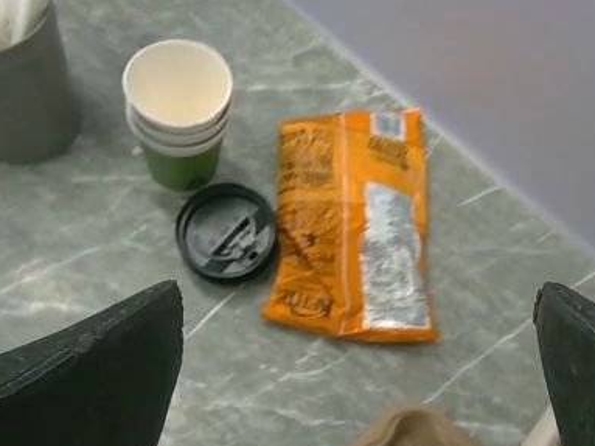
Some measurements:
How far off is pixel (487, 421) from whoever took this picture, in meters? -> 0.572 meters
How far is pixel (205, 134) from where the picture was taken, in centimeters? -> 53.1 centimeters
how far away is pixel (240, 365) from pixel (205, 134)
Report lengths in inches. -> 8.3 inches
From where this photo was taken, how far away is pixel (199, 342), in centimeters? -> 57.4 centimeters
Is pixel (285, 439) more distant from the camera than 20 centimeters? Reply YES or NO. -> YES
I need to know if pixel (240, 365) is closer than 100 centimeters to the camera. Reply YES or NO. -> YES
